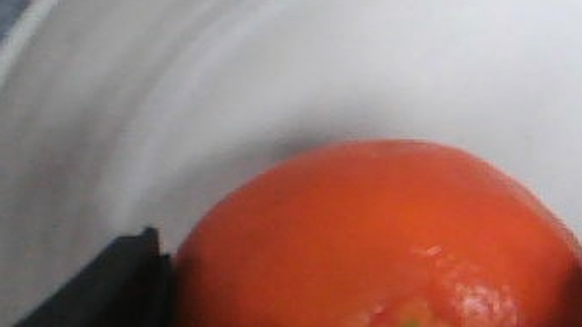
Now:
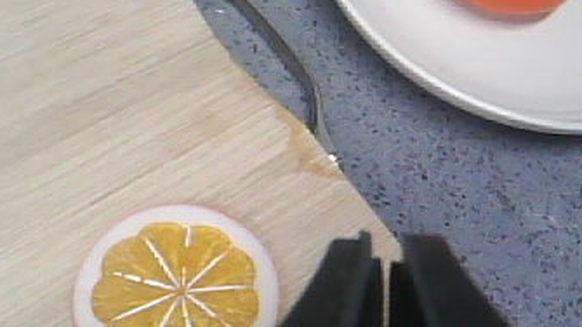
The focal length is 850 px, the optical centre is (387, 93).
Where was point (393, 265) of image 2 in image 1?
on the gripper
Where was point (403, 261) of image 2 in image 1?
on the gripper
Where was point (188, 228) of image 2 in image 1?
out of view
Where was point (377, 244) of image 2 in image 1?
out of view
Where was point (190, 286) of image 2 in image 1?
out of view
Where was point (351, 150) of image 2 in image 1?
out of view
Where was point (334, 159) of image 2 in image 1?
out of view
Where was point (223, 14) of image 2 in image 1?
out of view
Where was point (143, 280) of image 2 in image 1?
out of view
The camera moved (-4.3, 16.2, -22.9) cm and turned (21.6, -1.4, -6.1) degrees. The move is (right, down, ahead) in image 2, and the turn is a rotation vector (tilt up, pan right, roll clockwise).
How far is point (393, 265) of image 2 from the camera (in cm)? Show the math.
In image 1: it moves with the camera, so can't triangulate
Estimated depth ≈ 12.1 cm
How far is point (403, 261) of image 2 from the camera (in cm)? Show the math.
In image 1: it moves with the camera, so can't triangulate
Estimated depth ≈ 11.4 cm
